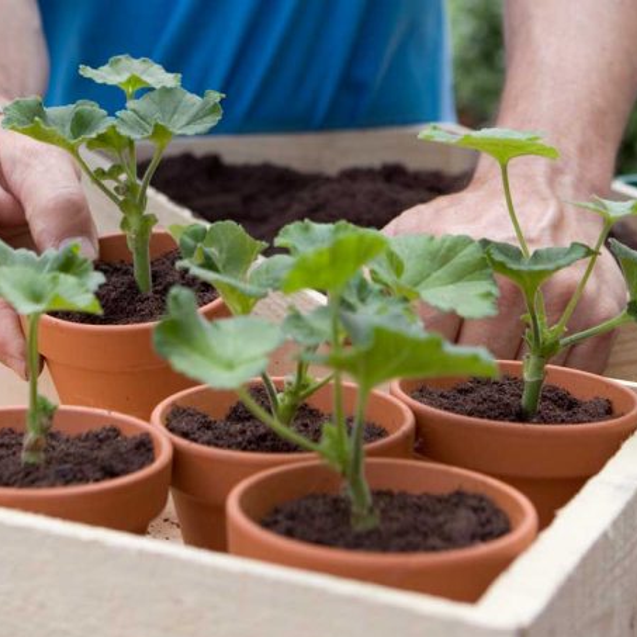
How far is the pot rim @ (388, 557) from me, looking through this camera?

71.9 centimetres

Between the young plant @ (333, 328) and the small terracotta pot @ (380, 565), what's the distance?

8.6 centimetres

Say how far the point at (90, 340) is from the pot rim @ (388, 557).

25.0 centimetres

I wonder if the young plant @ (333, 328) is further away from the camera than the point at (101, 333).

no

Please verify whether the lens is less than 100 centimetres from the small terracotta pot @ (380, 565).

yes

